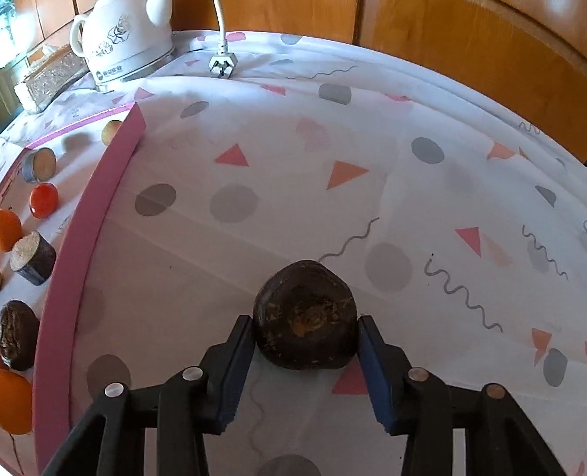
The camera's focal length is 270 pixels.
Prompt: Which is closer: the patterned tablecloth @ column 399, row 189, the surface at column 205, row 56? Answer in a sentence.
Response: When the patterned tablecloth @ column 399, row 189 and the surface at column 205, row 56 are compared by distance to the camera, the closer is the patterned tablecloth @ column 399, row 189.

Prompt: Depth difference? the surface at column 418, row 123 vs. the surface at column 487, row 273. Answer in a sentence.
Response: From the camera, the surface at column 418, row 123 is more distant than the surface at column 487, row 273 by 6.2 cm.

Prompt: whats closer to the camera the surface at column 434, row 302 or the surface at column 250, row 449
Answer in a sentence.
Response: Of the surface at column 434, row 302 and the surface at column 250, row 449, the one in front from the camera's view is the surface at column 250, row 449.

Prompt: Estimate the camera's range to the surface at column 510, row 295. Answer in a sentence.
Response: In camera coordinates, the surface at column 510, row 295 has a depth of 14.0 cm.

